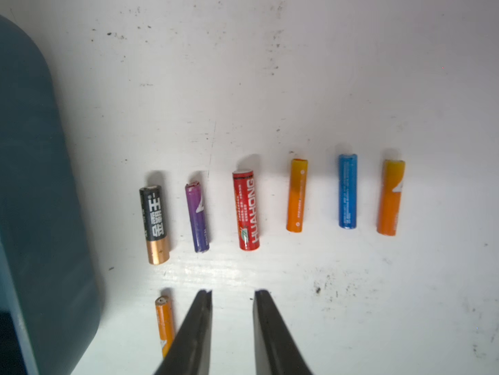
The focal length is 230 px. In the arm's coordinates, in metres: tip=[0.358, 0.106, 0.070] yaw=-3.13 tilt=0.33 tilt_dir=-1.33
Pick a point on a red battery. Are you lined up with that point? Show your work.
Red battery: at (243, 176)
Spot straight below the gripper: (234, 238)
Offset right in the image ≈ 0.005 m
Offset up in the image ≈ 0.042 m
Image right, in the arm's axes = (cos(yaw), sin(yaw)) = (cos(-3.13), sin(-3.13)) = (-1.000, -0.012)
Image up, in the arm's axes = (-sin(yaw), cos(yaw)) = (0.012, -1.000)
Move = offset right × image right + offset up × image up = 0.005 × (-1.000, -0.012) + 0.042 × (0.012, -1.000) = (-0.004, -0.042) m
Goal = tip + move = (0.358, 0.106) + (-0.004, -0.042) = (0.354, 0.064) m
Distance to move = √((-0.004)² + (-0.042)²) = 0.042 m
Lined up (within 0.02 m)? 0.042 ≥ 0.02, so no
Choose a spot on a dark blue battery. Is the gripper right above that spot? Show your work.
Dark blue battery: at (346, 159)
Spot straight below the gripper: (234, 238)
Offset right in the image ≈ 0.066 m
Offset up in the image ≈ 0.051 m
Image right, in the arm's axes = (cos(yaw), sin(yaw)) = (cos(-3.13), sin(-3.13)) = (-1.000, -0.012)
Image up, in the arm's axes = (-sin(yaw), cos(yaw)) = (0.012, -1.000)
Move = offset right × image right + offset up × image up = 0.066 × (-1.000, -0.012) + 0.051 × (0.012, -1.000) = (-0.065, -0.052) m
Goal = tip + move = (0.358, 0.106) + (-0.065, -0.052) = (0.293, 0.054) m
Distance to move = √((-0.065)² + (-0.052)²) = 0.083 m
Lined up (within 0.02 m)? 0.083 ≥ 0.02, so no
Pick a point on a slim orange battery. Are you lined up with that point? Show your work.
Slim orange battery: at (163, 303)
Spot straight below the gripper: (234, 238)
Offset right in the image ≈ -0.049 m
Offset up in the image ≈ -0.044 m
Image right, in the arm's axes = (cos(yaw), sin(yaw)) = (cos(-3.13), sin(-3.13)) = (-1.000, -0.012)
Image up, in the arm's axes = (-sin(yaw), cos(yaw)) = (0.012, -1.000)
Move = offset right × image right + offset up × image up = -0.049 × (-1.000, -0.012) + (-0.044) × (0.012, -1.000) = (0.048, 0.045) m
Goal = tip + move = (0.358, 0.106) + (0.048, 0.045) = (0.406, 0.151) m
Distance to move = √(0.048² + 0.045²) = 0.066 m
Lined up (within 0.02 m)? 0.066 ≥ 0.02, so no
